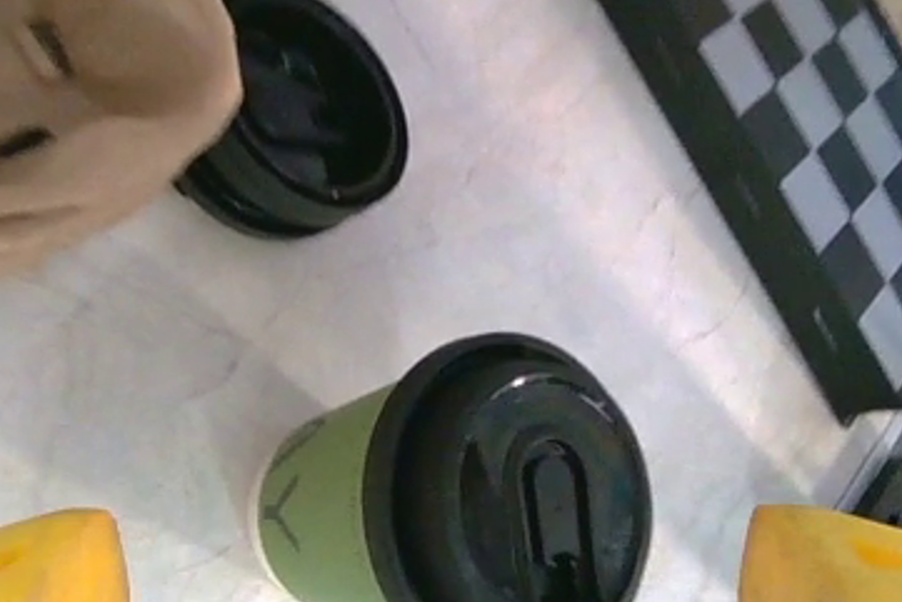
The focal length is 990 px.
To center the gripper on the black lid at (523,510), go left or right? -> Right.
After a 7 cm push forward along its pointing axis, is the end effector still shy of the black lid at (523,510)? -> Yes.
